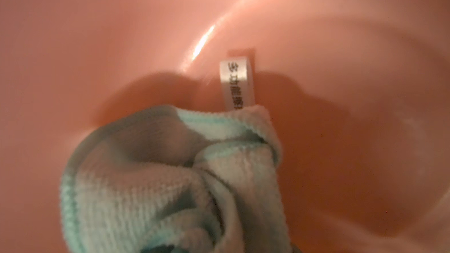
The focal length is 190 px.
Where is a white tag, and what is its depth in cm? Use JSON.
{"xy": [237, 84], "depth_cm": 7.9}
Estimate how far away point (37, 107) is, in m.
0.072
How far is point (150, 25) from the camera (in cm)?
7.4
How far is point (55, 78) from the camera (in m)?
0.072
